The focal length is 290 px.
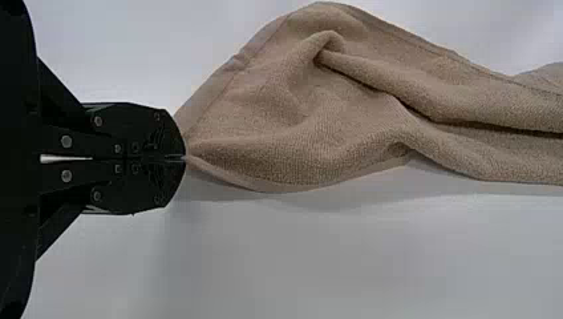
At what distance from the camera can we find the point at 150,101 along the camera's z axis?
0.901 ft

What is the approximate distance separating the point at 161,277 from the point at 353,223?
0.145 m

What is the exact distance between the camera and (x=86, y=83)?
0.283 meters

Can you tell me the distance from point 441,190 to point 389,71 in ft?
0.390

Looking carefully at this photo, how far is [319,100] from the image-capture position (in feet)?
0.872

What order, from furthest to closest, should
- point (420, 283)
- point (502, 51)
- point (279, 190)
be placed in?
point (502, 51), point (279, 190), point (420, 283)

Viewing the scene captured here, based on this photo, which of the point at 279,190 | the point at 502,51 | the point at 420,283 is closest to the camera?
the point at 420,283

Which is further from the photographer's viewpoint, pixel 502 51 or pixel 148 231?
pixel 502 51

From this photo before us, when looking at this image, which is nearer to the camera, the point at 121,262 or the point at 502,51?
the point at 121,262

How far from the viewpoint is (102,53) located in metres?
0.318

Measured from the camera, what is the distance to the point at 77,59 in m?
0.308

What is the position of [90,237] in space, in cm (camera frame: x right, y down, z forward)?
(-14.1, 5.8, 21.0)

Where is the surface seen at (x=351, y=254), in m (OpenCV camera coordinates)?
(0.050, 0.070, 0.208)

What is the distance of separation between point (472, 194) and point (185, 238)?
23.6 centimetres

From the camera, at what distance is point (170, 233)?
217 millimetres

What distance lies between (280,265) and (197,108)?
15.0 centimetres

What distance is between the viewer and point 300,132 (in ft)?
0.758

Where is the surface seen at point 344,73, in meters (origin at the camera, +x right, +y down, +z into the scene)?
(0.063, -0.085, 0.288)

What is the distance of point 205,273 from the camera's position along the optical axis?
7.81 inches

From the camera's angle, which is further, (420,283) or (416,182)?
(416,182)

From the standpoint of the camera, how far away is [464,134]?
25.9 cm

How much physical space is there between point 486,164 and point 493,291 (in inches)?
3.97

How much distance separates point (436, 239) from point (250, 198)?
14.4 cm
